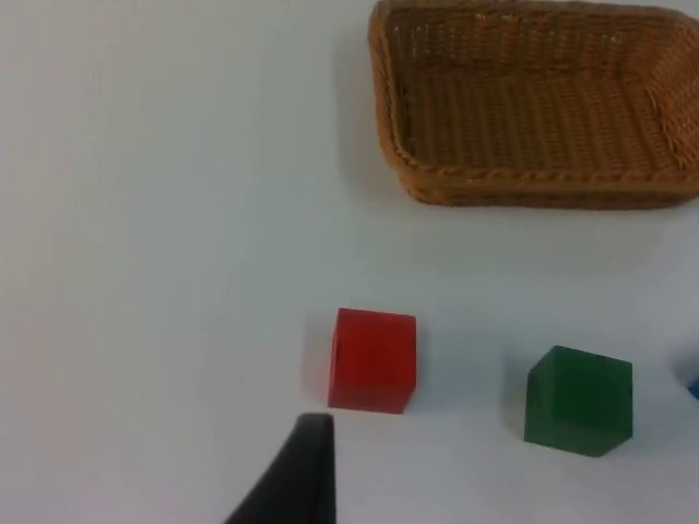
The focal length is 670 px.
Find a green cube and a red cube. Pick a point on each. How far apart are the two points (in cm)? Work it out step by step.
Green cube: pixel (579, 400), depth ~ 40.5 cm
Red cube: pixel (372, 359), depth ~ 40.1 cm
Offset across the image ~ 12.6 cm
Depth offset = 40.5 - 40.1 = 0.4 cm
Total distance = sqrt(offset across the image**2 + depth offset**2) = sqrt(12.6**2 + 0.4**2) = 12.6 cm
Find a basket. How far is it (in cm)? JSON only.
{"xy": [525, 189], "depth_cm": 47.0}
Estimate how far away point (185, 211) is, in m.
0.497
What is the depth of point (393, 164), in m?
0.465
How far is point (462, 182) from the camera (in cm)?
45.9
